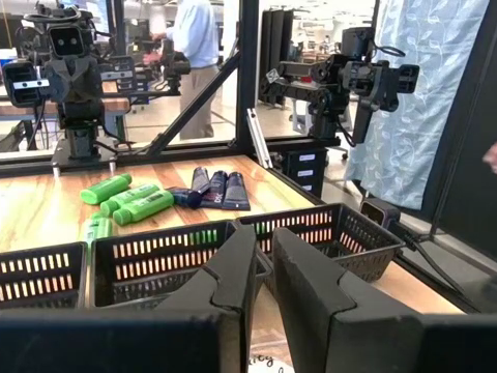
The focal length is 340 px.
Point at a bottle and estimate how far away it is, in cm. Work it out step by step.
Position in the image: (98, 193)
Opposite edges: (83, 200), (130, 179)
Size in the image = √((130 − 83)² + (200 − 179)²) = 51 px
Real size ≈ 10.5 cm
Distance from the camera = focal length × real size / size in the image = 340 × 10.5 / 51 = 70.0 cm
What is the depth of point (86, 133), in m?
0.819
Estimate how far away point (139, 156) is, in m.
0.892
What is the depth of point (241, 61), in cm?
89.7
